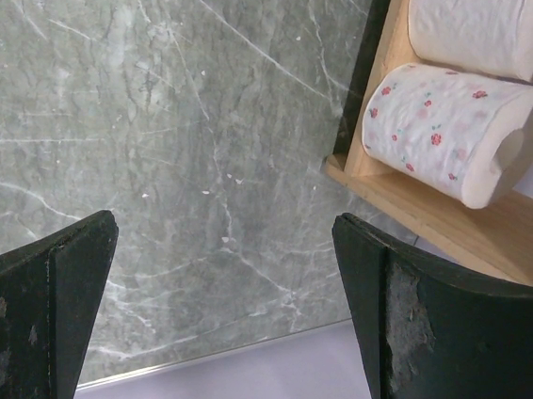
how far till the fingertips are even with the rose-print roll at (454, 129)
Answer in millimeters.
133 mm.

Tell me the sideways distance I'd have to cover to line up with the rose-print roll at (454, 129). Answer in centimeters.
About 17.5 cm to the right, I think.

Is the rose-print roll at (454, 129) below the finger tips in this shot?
No.

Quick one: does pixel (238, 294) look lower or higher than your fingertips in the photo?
In the photo, pixel (238, 294) appears lower than the fingertips.

